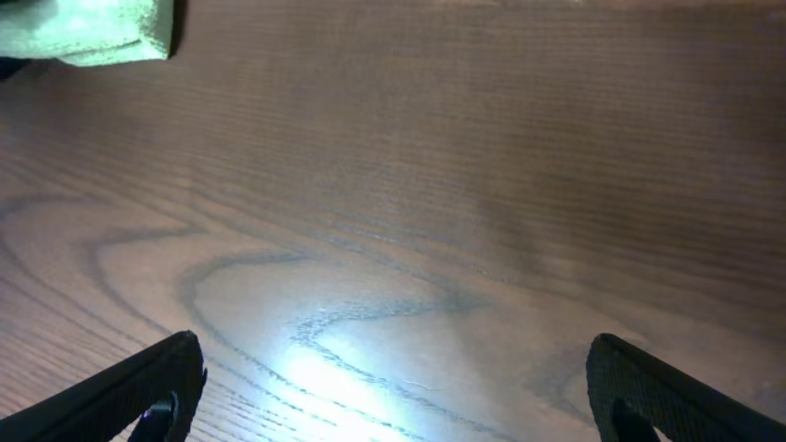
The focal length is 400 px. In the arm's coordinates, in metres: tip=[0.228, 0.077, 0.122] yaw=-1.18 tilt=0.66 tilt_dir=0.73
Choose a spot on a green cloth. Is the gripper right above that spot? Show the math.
Green cloth: pixel (91, 32)
Where the gripper would land: (450, 325)
Gap right in the picture ≈ -0.252 m
Gap up in the picture ≈ 0.202 m
Picture right, in the arm's axes = (cos(yaw), sin(yaw)) = (cos(-1.18), sin(-1.18)) = (0.381, -0.925)
Picture up, in the arm's axes = (-sin(yaw), cos(yaw)) = (0.925, 0.381)
Move = gap right × picture right + gap up × picture up = -0.252 × (0.381, -0.925) + 0.202 × (0.925, 0.381) = (0.091, 0.310) m
New position = tip + move = (0.228, 0.077) + (0.091, 0.310) = (0.319, 0.387) m
Length of the move = √(0.091² + 0.310²) = 0.323 m
Lined up (within 0.02 m)? 0.323 ≥ 0.02, so no
